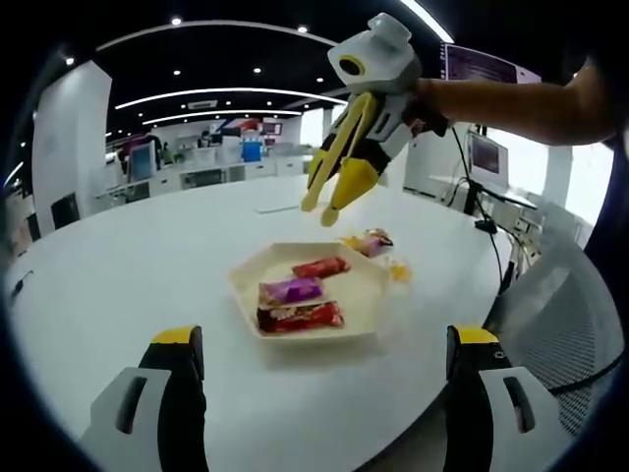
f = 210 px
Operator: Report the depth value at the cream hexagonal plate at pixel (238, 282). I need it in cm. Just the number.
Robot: 26.1
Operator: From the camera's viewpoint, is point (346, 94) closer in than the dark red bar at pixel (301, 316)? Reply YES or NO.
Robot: NO
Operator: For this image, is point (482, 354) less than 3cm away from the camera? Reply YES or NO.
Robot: NO
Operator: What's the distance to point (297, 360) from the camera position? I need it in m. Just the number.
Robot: 0.184
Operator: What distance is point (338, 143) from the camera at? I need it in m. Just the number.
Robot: 0.200
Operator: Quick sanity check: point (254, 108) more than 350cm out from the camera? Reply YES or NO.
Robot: YES
